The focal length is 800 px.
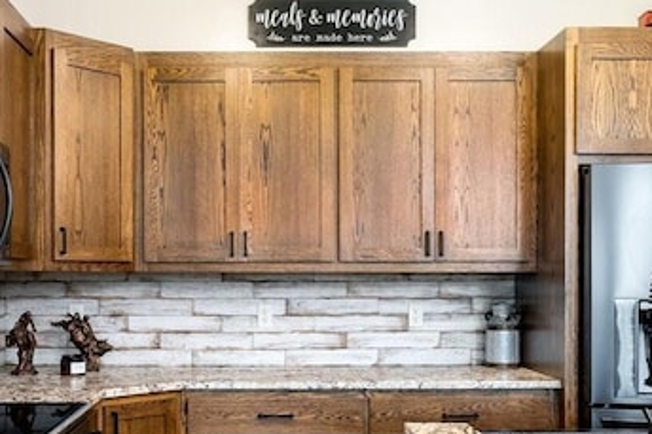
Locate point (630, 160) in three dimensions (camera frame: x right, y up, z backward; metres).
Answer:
(1.16, 0.21, -3.21)

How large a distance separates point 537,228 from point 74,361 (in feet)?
6.64

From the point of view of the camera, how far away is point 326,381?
3.13 meters

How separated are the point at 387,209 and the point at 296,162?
43 centimetres

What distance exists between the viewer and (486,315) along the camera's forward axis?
371cm

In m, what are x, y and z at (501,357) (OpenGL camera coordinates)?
(0.77, -0.62, -3.58)

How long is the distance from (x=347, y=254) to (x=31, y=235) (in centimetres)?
129

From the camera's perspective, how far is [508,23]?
12.5ft

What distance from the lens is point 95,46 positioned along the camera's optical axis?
3244mm

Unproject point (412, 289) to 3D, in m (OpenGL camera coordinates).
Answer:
(0.39, -0.33, -3.71)

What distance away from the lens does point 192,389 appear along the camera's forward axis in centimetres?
306

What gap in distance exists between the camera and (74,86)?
10.4 feet

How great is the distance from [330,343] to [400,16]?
1512mm

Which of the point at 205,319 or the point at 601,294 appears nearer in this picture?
the point at 601,294

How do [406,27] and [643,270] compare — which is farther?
[406,27]

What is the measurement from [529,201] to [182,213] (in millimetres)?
1457

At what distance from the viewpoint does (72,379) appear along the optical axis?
3.10 meters

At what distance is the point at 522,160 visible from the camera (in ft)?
11.4

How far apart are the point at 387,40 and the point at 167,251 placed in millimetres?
1370

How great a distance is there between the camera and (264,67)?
135 inches

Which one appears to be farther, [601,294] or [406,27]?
[406,27]
